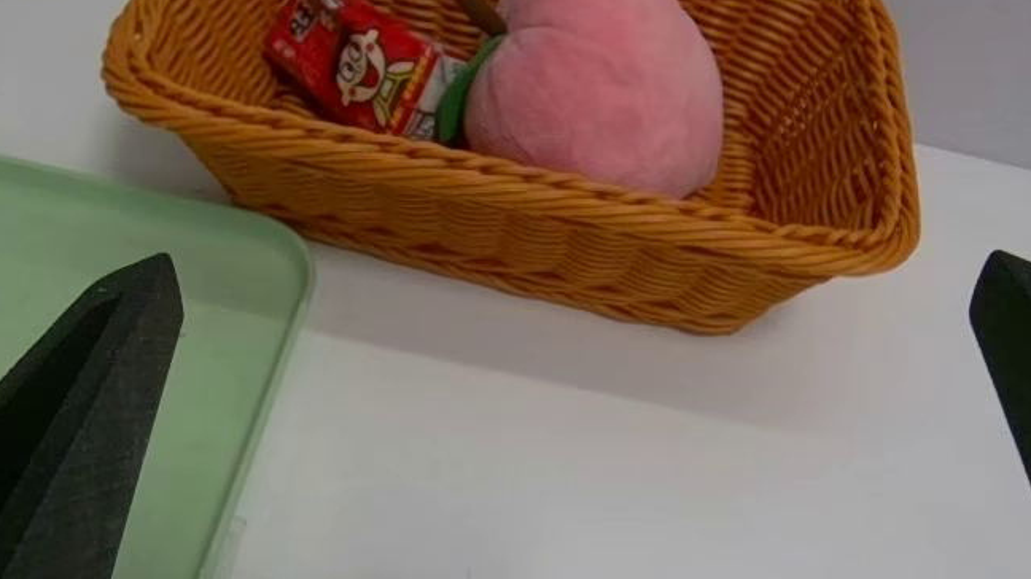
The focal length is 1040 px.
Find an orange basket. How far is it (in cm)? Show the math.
Pixel: (571, 245)
Edge pixels: (129, 1), (917, 185)
Apparent span = √((917 − 129)² + (185 − 1)²) = 809 px
Physical span ≈ 29.2 cm
Depth = focal length × physical span / apparent span = 1040 × 29.2 / 809 = 37.5 cm
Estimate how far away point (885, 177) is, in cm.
37.5
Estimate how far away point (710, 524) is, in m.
0.371
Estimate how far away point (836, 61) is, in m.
0.452
